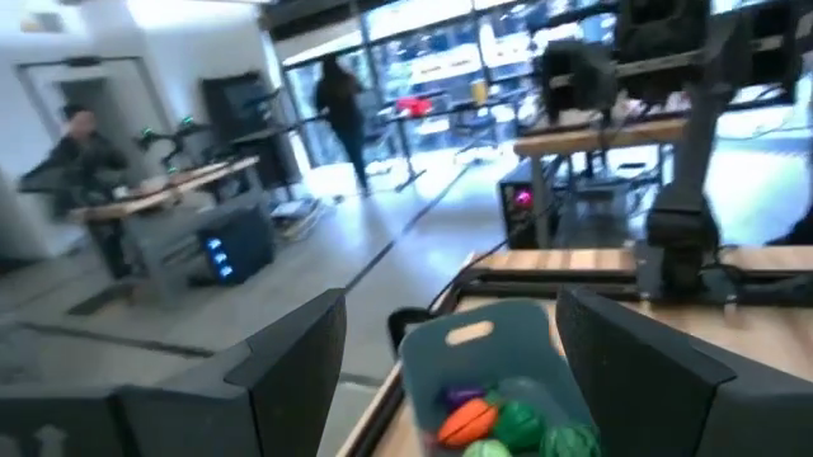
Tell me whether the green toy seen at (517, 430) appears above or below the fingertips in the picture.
below
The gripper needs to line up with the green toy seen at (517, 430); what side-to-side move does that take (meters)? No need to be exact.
0.11 to the right
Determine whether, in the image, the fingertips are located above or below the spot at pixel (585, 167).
below
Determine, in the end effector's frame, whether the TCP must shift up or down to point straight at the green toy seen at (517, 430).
down
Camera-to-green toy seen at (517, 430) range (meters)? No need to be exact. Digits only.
0.45
